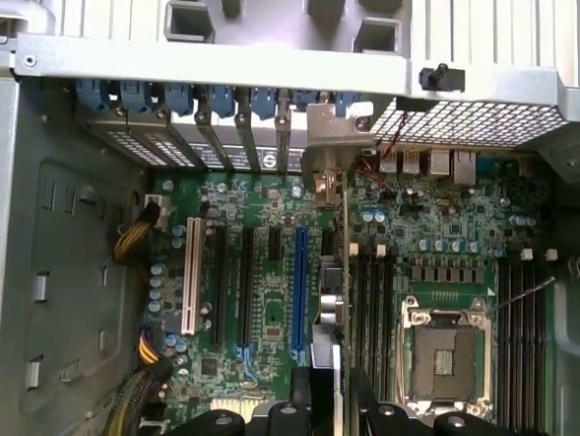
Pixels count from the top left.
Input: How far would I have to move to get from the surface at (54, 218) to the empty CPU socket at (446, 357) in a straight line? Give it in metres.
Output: 0.282 metres
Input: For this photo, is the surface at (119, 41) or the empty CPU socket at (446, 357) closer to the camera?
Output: the surface at (119, 41)
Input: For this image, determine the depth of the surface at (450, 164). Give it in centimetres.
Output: 28.6 centimetres
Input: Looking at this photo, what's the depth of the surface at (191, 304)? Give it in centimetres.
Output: 28.4 centimetres
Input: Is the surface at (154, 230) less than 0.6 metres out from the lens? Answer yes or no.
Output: yes
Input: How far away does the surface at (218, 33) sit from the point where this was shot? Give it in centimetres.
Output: 33.2 centimetres
